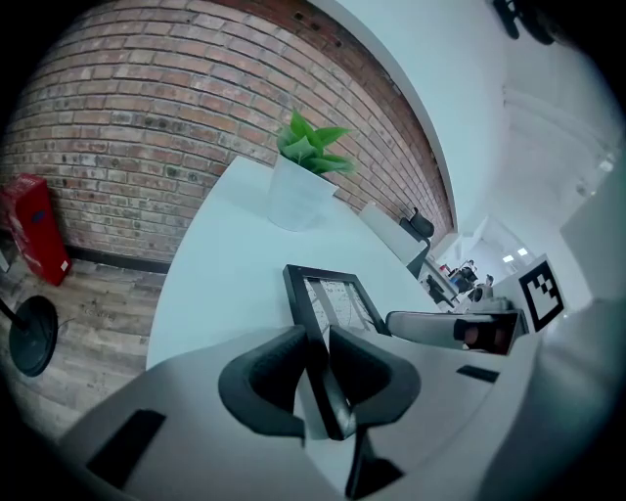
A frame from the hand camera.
Need the camera-distance difference: point (448, 247) minus point (355, 243).
Answer: 174.0 cm behind.
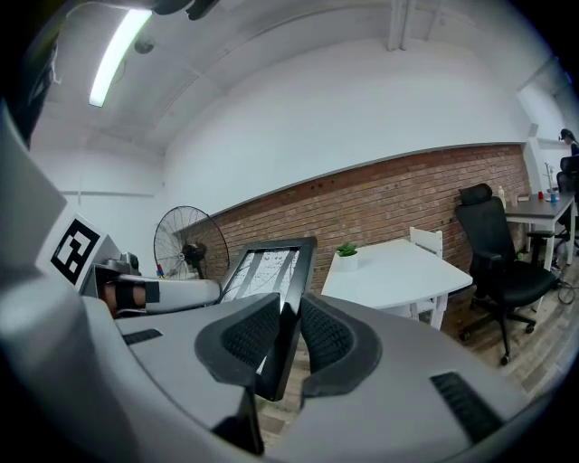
Need the camera-distance difference: point (347, 250) minus point (365, 290).
Answer: 22.3 cm behind.
